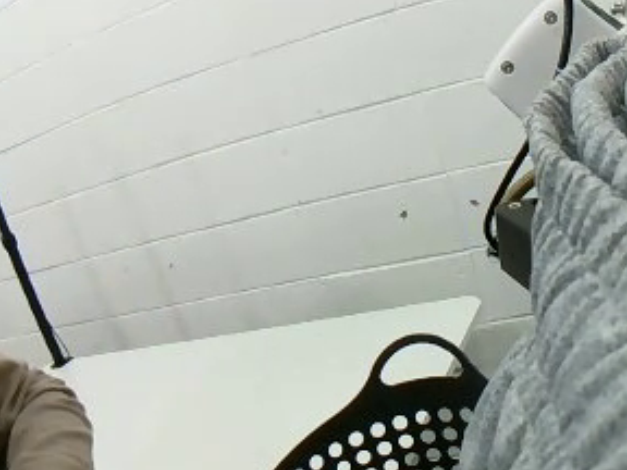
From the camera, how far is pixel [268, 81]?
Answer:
It's 1.817 m away.
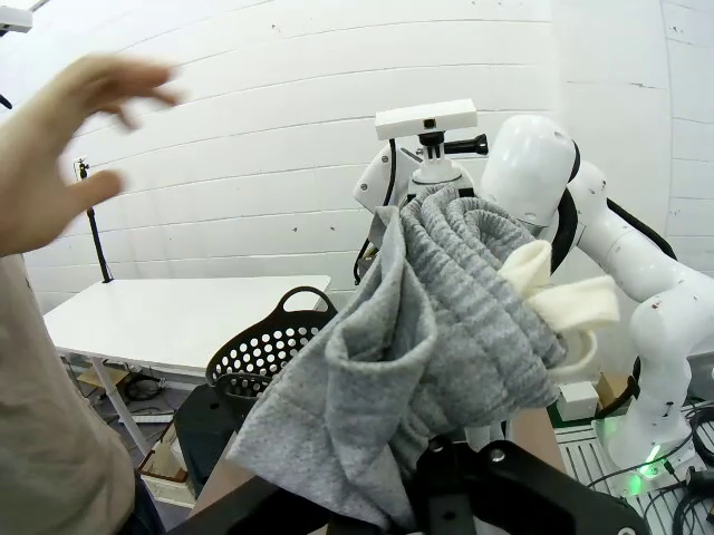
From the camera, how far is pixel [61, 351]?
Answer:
It's 1.052 m away.
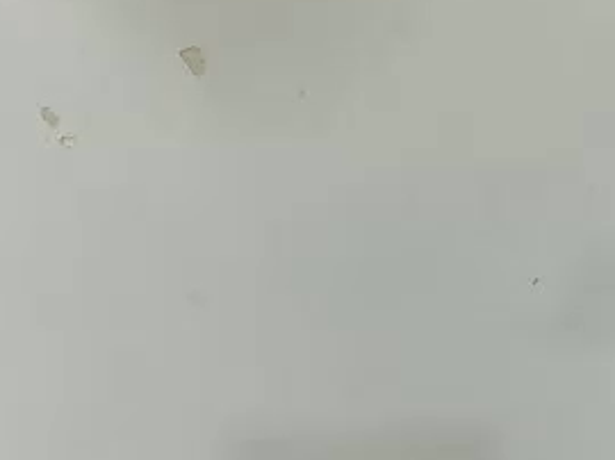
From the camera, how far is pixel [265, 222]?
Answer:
It's 0.263 m away.
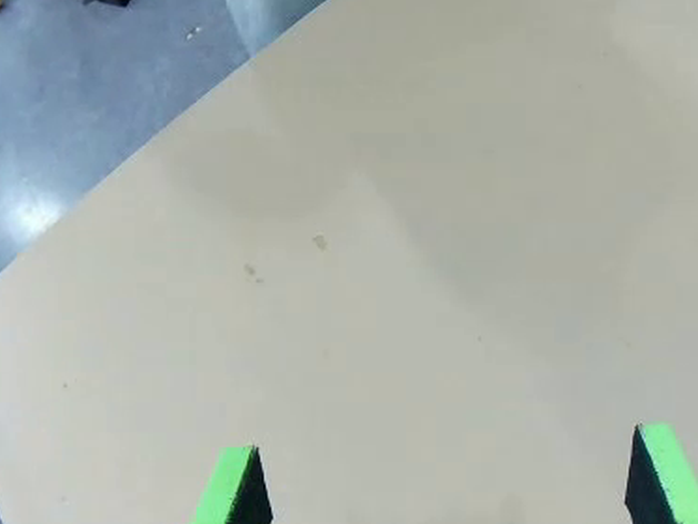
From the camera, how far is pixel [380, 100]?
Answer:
It's 0.523 m away.
